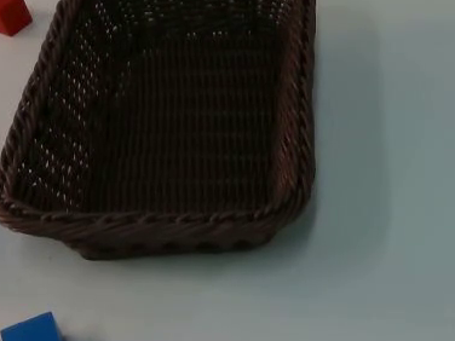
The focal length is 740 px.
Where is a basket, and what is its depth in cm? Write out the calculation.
Location: (298, 73)
Endpoints: (19, 104), (313, 106)
Apparent size = √((313 - 19)² + (106 - 104)²) = 294 px
Actual size ≈ 19.1 cm
Depth = focal length · actual size / apparent size = 740 · 19.1 / 294 = 48.1 cm
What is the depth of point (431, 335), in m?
0.444
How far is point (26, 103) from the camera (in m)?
0.484
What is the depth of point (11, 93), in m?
0.604
